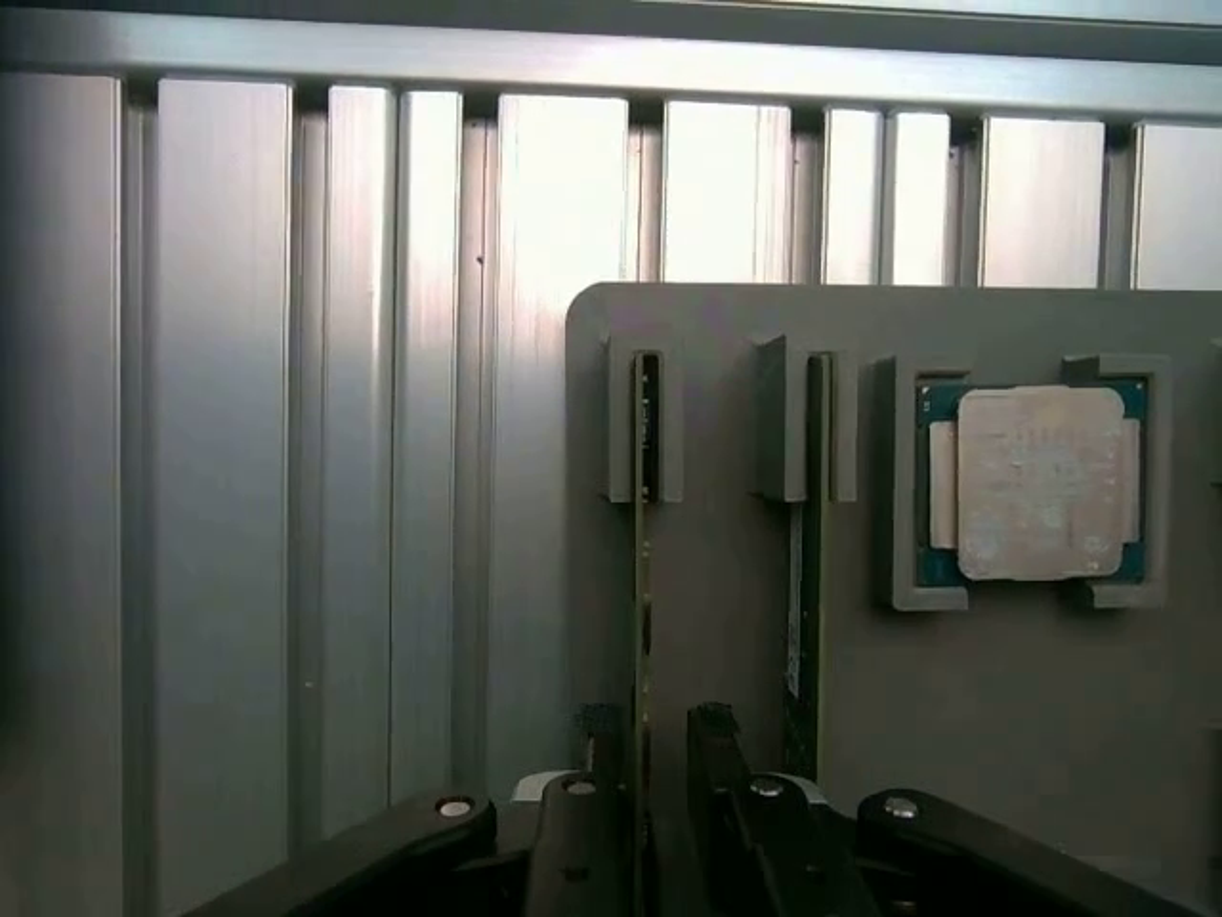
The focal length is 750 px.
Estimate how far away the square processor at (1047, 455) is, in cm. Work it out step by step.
True span ≈ 4.3 cm
Edge pixels: (1047, 386), (1047, 579)
Span in pixels = 579 - 386 = 193 px
Depth = focal length × true span / span in pixels = 750 × 4.3 / 193 = 16.7 cm
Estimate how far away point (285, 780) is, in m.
0.180
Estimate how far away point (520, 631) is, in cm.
18.2
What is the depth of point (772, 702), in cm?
17.9
